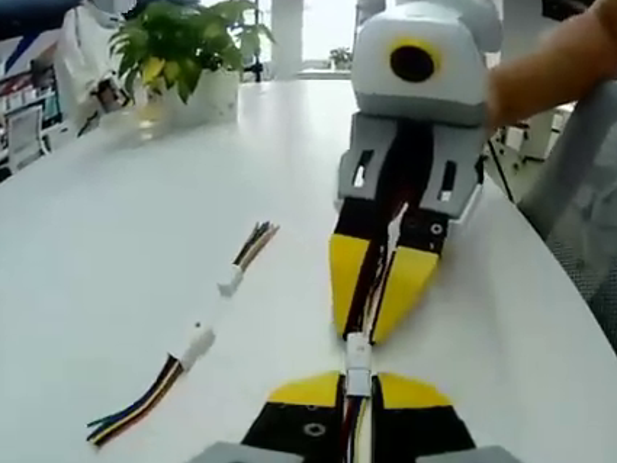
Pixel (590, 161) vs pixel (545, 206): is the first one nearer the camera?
yep
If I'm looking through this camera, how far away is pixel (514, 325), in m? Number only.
0.138
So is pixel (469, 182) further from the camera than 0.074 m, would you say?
yep
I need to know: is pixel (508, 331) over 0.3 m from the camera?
nope
